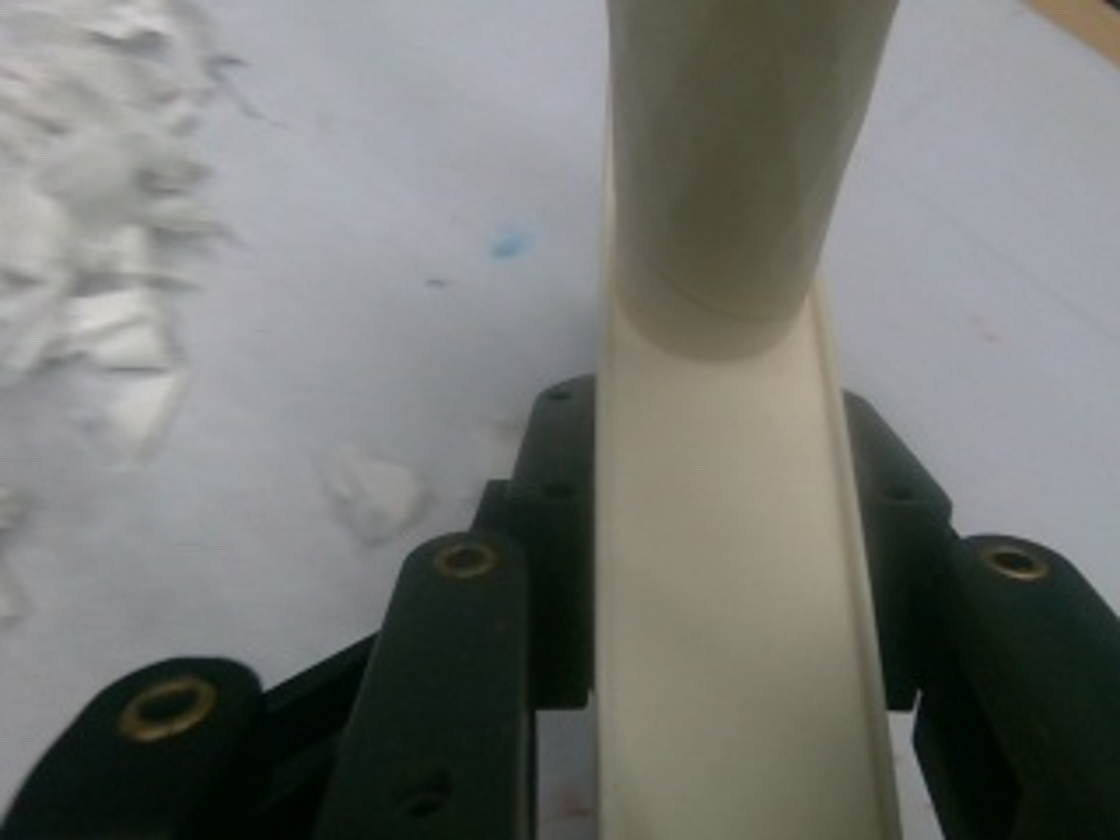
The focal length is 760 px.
Query: How wide must the gripper open to fit around the small white scrap at column 379, row 495?
Result: The small white scrap at column 379, row 495: about 1.6 cm.
Query: How far from the camera would you say the small white scrap at column 379, row 495 is?
Result: Approximately 15.8 cm.
Query: So how long's the small white scrap at column 379, row 495?
Result: I'd put the small white scrap at column 379, row 495 at 2.3 cm.
